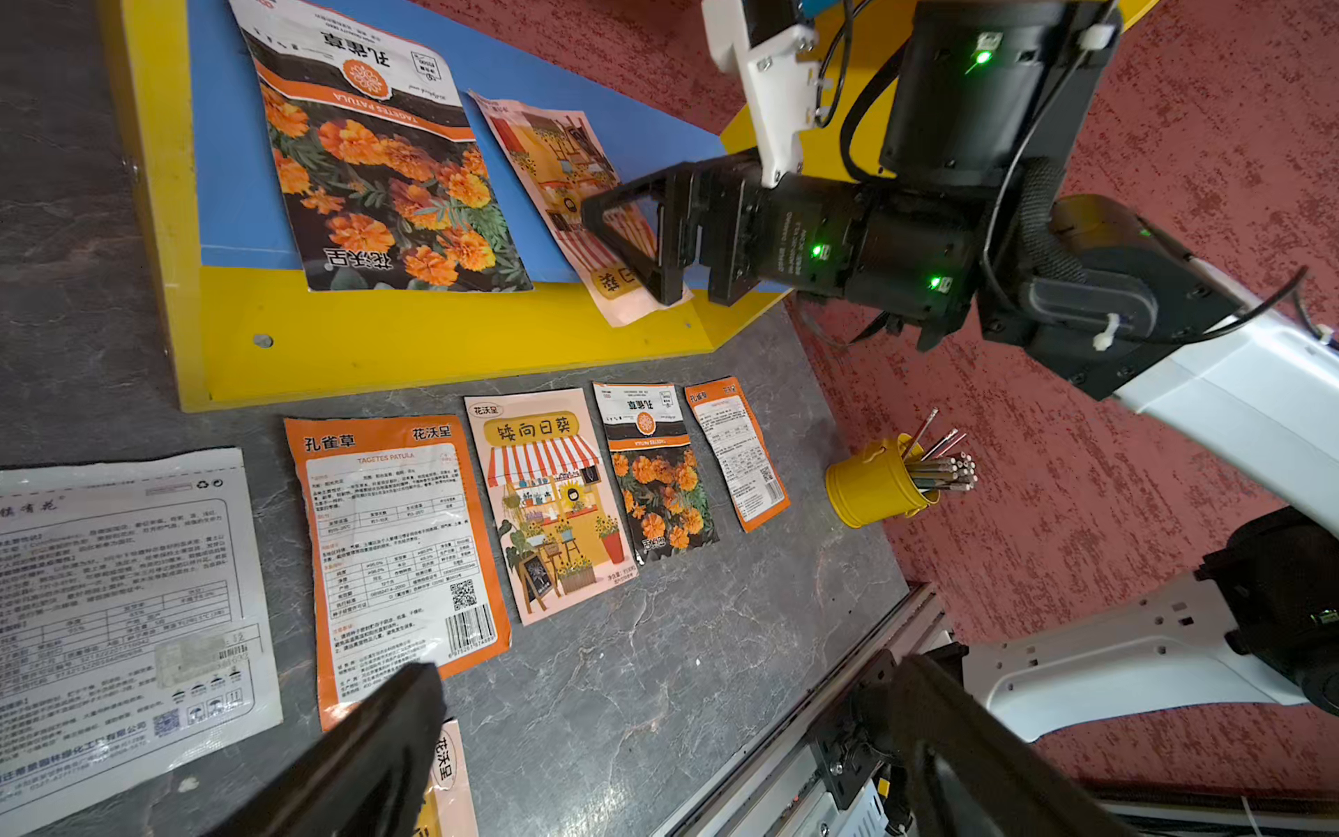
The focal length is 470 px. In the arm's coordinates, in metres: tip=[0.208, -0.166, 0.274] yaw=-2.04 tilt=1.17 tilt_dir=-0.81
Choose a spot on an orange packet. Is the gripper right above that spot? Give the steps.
Orange packet: at (399, 552)
Going straight down, the gripper lands at: (379, 723)
Error right in the image ~ -0.016 m (measured parallel to the ground, though from here the point appears right of the landing spot)
Error up in the image ~ 0.089 m
Image right, in the arm's axes = (cos(yaw), sin(yaw)) = (cos(-2.04), sin(-2.04)) = (-0.452, -0.892)
Image up, in the arm's axes = (-sin(yaw), cos(yaw)) = (0.892, -0.452)
Move = error right * image right + error up * image up = -0.016 * (-0.452, -0.892) + 0.089 * (0.892, -0.452) = (0.087, -0.026) m
Goal = tip + move = (0.208, -0.166) + (0.087, -0.026) = (0.295, -0.192) m
Length of the move = sqrt(0.087**2 + (-0.026)**2) = 0.091 m
Lined up (within 0.02 m)? 0.091 >= 0.02, so no
